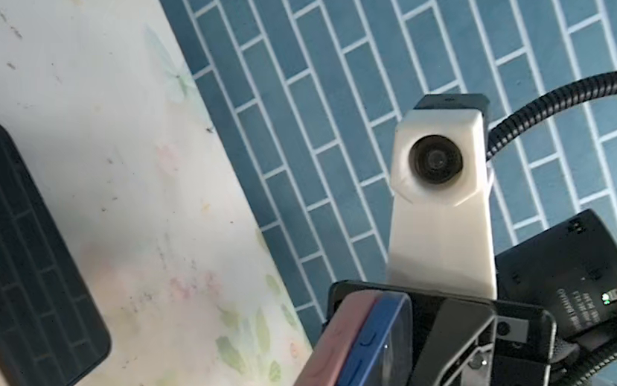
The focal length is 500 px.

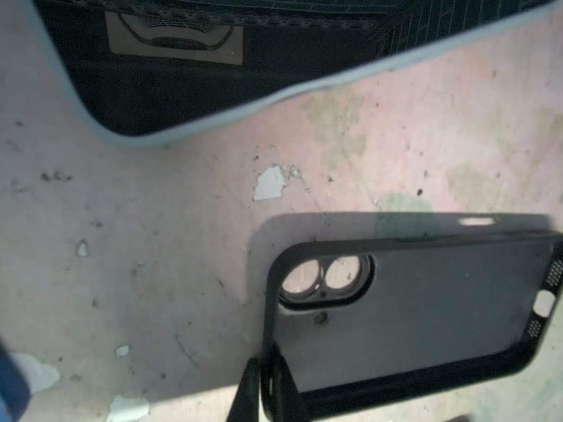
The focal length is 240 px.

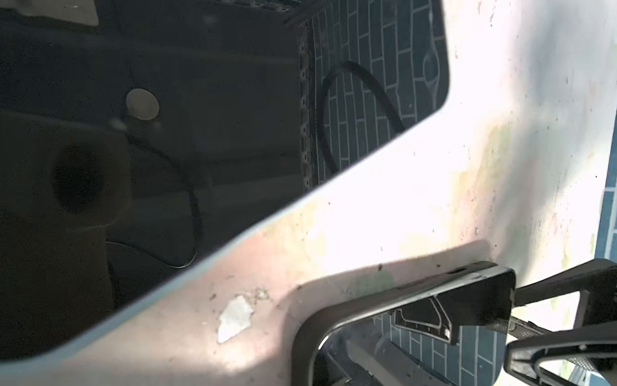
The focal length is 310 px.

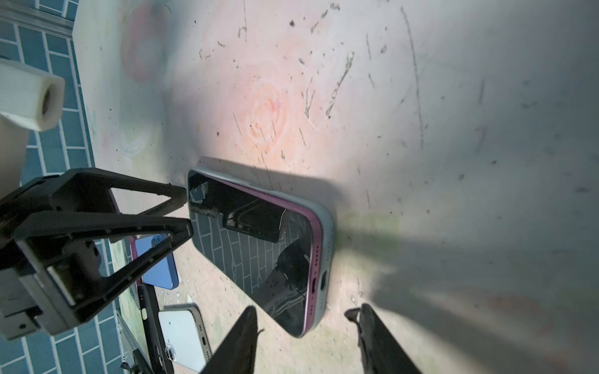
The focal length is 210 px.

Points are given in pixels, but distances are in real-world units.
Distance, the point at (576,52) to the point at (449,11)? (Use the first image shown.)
15.4cm.
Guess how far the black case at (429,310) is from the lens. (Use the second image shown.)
11.3cm.
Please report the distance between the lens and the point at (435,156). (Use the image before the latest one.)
13.8cm.
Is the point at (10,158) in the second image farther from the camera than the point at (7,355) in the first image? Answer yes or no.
No.
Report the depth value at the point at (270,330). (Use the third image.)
9.1cm.
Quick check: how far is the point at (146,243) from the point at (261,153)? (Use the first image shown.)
31.9cm.
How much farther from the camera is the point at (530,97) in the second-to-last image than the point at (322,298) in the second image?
10.6cm.
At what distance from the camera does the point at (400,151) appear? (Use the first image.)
18.3cm.
